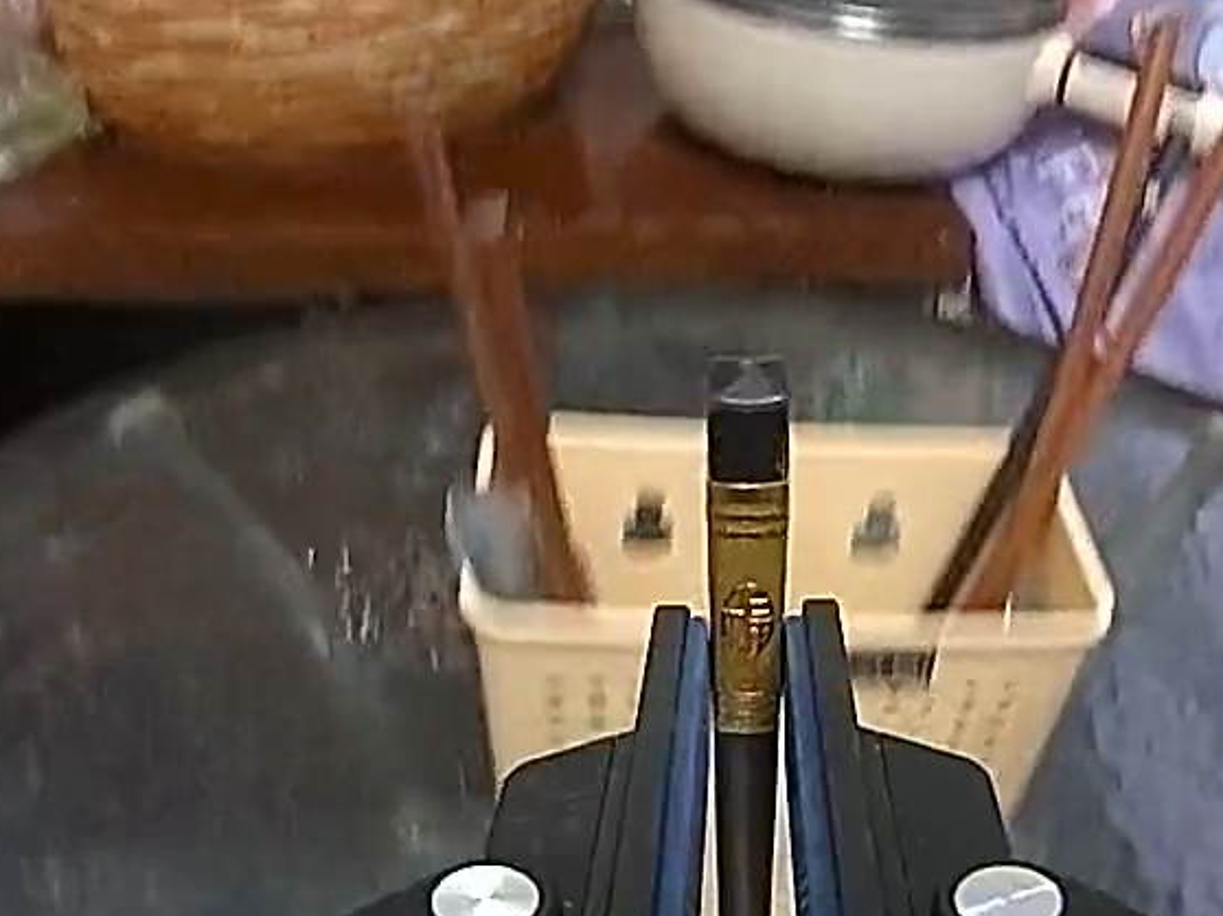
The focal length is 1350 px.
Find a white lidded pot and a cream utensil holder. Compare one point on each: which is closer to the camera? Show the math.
White lidded pot: at (847, 51), depth ≈ 74.7 cm
Cream utensil holder: at (947, 693), depth ≈ 29.0 cm
Depths: 29.0 < 74.7
Answer: cream utensil holder
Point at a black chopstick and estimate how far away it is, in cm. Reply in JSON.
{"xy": [748, 555], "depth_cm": 11.5}
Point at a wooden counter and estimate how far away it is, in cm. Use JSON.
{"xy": [321, 226], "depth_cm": 72.0}
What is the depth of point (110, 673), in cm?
43.0
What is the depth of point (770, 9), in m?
0.75
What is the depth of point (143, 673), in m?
0.43
